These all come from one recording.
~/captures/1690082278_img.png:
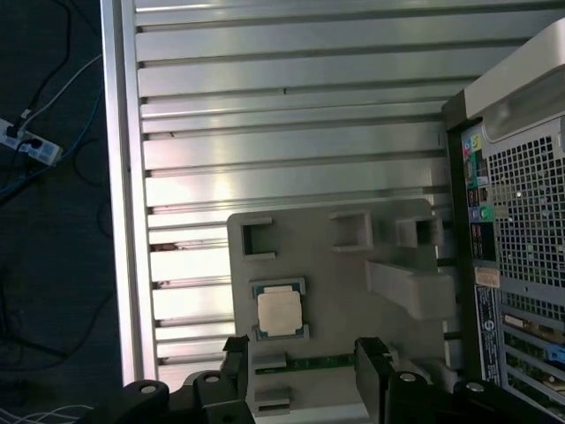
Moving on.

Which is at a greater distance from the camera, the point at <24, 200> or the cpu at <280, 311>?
The point at <24, 200>.
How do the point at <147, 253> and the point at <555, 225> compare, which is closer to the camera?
The point at <555, 225>.
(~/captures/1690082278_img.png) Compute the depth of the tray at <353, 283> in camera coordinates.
~362 mm.
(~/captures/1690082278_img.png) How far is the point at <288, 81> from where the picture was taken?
~374 mm.
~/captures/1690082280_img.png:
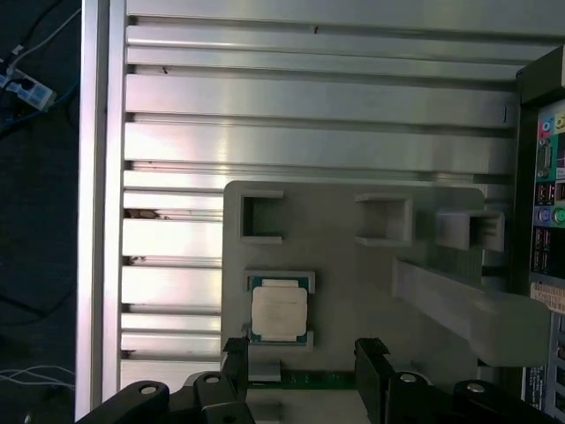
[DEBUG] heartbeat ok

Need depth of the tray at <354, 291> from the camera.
~287 mm.
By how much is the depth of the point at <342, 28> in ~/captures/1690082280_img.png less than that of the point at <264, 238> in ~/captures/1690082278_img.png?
75 mm.
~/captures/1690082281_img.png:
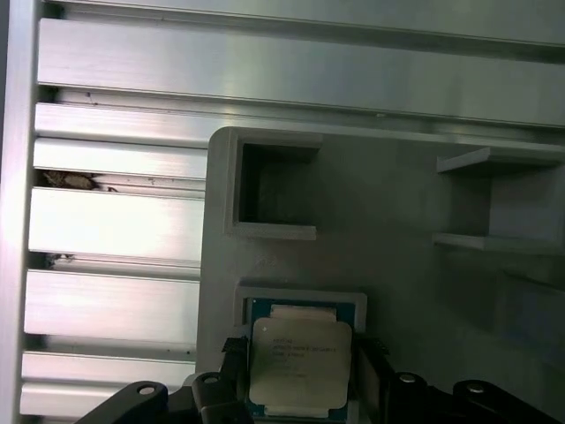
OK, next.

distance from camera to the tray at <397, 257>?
~163 mm.
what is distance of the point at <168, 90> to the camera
~164 mm.
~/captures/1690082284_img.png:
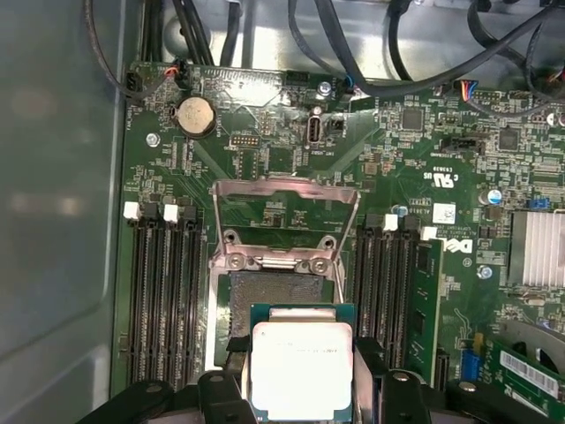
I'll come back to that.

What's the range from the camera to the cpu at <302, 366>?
~143 mm.
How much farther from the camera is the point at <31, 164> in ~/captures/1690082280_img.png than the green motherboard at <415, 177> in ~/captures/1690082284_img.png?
858 mm.
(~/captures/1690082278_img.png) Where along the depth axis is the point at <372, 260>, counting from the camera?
~364 mm.
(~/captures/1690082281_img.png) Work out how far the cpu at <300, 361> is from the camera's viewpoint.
~149 mm.
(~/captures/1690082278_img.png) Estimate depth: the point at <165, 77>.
~371 mm.
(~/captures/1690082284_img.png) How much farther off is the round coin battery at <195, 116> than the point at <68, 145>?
~43 mm.
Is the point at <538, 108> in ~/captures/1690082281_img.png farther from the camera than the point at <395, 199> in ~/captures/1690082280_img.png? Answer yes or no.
No.
